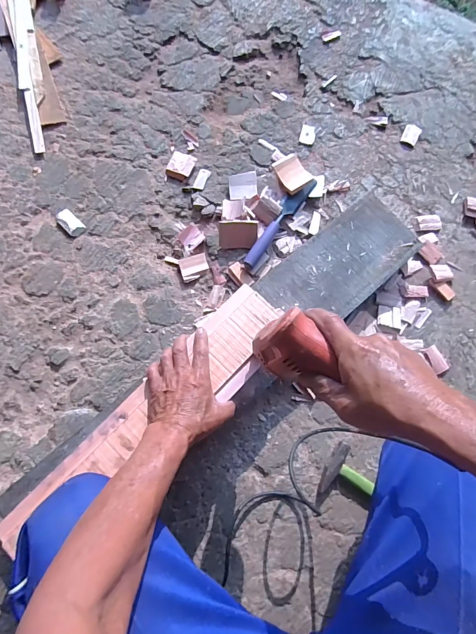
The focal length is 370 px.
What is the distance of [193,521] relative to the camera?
0.616 m

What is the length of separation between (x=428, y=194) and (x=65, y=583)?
86.7 centimetres

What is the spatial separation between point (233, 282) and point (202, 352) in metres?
0.220

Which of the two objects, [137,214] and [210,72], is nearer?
[137,214]

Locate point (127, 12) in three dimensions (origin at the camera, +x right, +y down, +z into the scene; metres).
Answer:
(-0.260, -0.717, 0.870)

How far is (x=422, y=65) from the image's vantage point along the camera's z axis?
33.63 inches

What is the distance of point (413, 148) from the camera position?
2.659 ft

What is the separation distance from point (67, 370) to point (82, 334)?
0.071m

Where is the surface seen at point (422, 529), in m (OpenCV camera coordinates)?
(0.211, 0.243, 0.422)

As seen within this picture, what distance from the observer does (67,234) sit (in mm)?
734

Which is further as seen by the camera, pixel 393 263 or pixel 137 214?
pixel 137 214

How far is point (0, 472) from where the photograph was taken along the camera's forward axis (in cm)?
62.1

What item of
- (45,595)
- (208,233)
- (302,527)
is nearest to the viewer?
(45,595)

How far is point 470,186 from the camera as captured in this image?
0.796 meters

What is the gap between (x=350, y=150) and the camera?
2.647 feet

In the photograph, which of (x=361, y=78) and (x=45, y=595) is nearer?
(x=45, y=595)

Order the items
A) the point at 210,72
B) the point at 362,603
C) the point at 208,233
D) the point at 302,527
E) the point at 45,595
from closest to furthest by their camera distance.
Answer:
the point at 45,595 → the point at 362,603 → the point at 302,527 → the point at 208,233 → the point at 210,72

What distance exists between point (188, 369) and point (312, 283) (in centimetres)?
27.8

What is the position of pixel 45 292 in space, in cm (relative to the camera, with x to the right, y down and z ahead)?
(-36.9, -4.6, 70.7)

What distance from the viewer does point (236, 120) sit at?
826mm

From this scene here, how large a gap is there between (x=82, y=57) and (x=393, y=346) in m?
0.929

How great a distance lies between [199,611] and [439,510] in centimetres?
28.8

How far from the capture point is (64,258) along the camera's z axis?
2.374 ft
